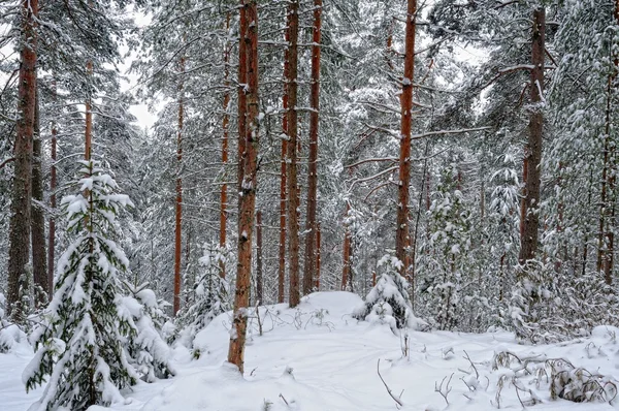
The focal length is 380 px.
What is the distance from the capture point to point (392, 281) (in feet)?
26.1

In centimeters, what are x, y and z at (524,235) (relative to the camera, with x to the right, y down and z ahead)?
(510, 72, 905)

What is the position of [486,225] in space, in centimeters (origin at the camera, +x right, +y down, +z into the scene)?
(948, 108, 2047)

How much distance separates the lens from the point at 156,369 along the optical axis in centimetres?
457

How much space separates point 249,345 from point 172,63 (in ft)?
42.8

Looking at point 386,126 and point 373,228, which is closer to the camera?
point 386,126

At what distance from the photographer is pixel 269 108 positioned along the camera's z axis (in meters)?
5.05

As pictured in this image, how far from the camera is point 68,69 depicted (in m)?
8.77

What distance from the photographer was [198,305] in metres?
9.73

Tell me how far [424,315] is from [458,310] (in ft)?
3.34

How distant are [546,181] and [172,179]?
46.4 feet

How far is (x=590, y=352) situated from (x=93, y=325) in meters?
5.22

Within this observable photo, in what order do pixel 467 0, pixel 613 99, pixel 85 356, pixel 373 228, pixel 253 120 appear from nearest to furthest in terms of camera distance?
pixel 85 356, pixel 253 120, pixel 613 99, pixel 467 0, pixel 373 228

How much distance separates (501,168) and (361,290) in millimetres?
21439

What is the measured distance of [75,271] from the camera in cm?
372

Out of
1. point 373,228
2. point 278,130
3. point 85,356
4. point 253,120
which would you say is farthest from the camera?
point 373,228

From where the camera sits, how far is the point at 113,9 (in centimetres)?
1623

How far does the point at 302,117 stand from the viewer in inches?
531

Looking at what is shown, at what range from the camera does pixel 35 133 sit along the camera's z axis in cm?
1048

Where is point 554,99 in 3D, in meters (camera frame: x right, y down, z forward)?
(5.64, -2.43, 8.80)

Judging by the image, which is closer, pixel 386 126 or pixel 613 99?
pixel 613 99

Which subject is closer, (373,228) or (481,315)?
(481,315)

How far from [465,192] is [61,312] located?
110 ft
